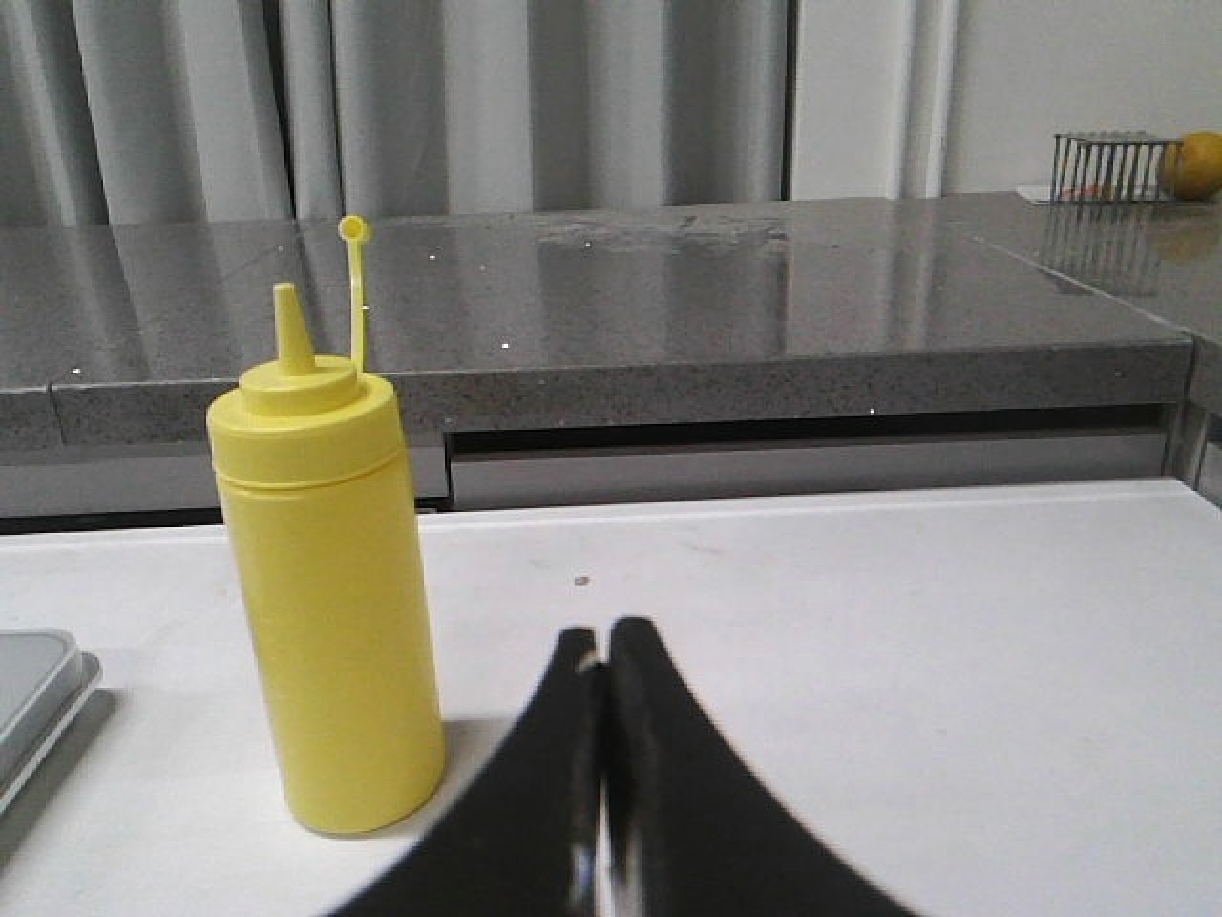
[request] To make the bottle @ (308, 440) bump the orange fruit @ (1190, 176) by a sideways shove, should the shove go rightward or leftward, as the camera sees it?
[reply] rightward
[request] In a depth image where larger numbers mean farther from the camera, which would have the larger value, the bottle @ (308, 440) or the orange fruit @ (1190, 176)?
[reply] the orange fruit
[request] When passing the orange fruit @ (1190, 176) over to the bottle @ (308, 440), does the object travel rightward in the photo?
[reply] no
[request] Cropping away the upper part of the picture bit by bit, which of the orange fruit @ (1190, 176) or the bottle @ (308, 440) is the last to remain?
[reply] the bottle
